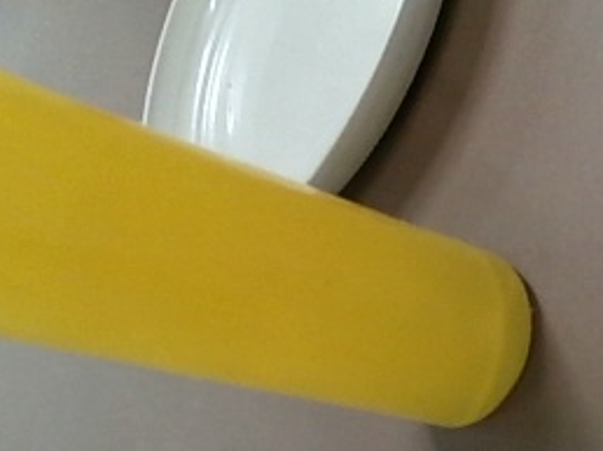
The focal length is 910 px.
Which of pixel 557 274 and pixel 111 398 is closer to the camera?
pixel 557 274

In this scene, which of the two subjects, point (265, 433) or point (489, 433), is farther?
point (265, 433)

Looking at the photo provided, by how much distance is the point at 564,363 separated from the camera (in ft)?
0.677

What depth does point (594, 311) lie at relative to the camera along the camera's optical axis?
0.203 metres

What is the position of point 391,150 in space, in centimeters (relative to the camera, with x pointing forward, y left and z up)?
(29.6, -3.0, 2.4)

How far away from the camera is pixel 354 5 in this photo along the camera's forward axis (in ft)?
1.102

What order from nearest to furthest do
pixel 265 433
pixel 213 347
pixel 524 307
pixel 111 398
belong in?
pixel 213 347
pixel 524 307
pixel 265 433
pixel 111 398

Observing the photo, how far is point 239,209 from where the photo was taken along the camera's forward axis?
179 millimetres

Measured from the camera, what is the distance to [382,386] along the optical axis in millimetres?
201

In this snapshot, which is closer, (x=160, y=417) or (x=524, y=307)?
(x=524, y=307)

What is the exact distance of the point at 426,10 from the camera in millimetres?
271

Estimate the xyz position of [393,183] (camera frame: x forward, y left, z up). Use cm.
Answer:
(28.9, -3.0, 1.3)

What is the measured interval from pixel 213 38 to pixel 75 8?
311 mm

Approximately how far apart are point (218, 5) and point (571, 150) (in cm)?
24.3

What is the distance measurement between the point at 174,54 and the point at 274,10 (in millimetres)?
62

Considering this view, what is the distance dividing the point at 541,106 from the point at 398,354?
0.283 ft

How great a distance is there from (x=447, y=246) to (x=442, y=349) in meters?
0.026

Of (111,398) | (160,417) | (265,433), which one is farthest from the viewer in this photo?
(111,398)

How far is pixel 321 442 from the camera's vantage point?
28.1 cm

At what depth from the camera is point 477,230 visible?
0.247 m

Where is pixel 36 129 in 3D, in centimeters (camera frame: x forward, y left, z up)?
(16.1, 4.4, 1.6)

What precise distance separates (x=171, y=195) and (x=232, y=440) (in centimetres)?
17.7

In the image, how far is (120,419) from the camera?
0.420 meters
